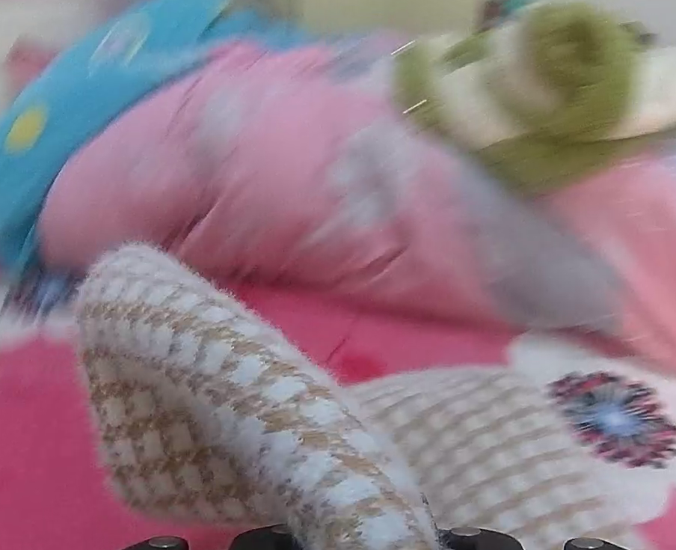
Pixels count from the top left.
What's the distance to the point at x=562, y=138 from the camera position?
Answer: About 17.2 inches
Say whether the point at x=75, y=87 sits closer to the lens than the point at x=431, y=13 does. (yes/no)
Answer: Yes
What's farther from the viewpoint: the point at x=346, y=205 or the point at x=537, y=66?
Answer: The point at x=346, y=205
